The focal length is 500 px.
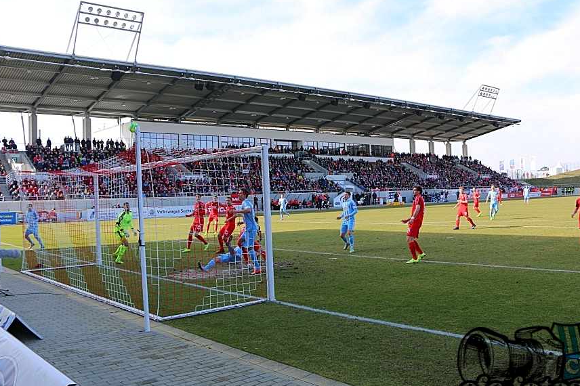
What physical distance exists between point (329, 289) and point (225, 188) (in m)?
2.85

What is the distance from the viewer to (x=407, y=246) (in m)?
15.6

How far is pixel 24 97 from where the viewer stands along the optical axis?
39916 mm

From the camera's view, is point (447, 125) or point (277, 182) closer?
point (277, 182)

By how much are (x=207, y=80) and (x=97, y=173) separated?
89.6 feet

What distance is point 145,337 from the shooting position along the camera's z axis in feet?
22.5

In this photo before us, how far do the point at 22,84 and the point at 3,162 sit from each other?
21.2 ft

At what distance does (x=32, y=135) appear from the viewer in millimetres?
42316

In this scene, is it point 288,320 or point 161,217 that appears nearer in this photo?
point 288,320

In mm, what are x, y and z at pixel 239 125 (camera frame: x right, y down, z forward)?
(-5558, -7438, 55106)

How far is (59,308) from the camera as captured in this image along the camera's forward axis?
9003 mm

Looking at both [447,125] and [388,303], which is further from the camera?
[447,125]

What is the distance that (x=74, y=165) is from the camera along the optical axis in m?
40.1

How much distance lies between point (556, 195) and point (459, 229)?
52.5 m

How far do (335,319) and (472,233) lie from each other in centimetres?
1308

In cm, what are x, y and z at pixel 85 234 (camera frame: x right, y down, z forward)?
(-591, 120, 1458)

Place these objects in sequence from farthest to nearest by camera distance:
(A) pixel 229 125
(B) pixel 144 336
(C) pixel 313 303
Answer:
(A) pixel 229 125
(C) pixel 313 303
(B) pixel 144 336

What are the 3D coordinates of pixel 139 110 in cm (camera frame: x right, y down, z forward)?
(-1387, -762, 4630)

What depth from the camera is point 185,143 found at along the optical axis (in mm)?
48894

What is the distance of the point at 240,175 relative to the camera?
33.1 ft

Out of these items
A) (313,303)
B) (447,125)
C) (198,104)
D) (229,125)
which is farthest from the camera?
(447,125)

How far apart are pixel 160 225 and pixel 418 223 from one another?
7557mm

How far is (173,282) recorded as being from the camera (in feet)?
36.2
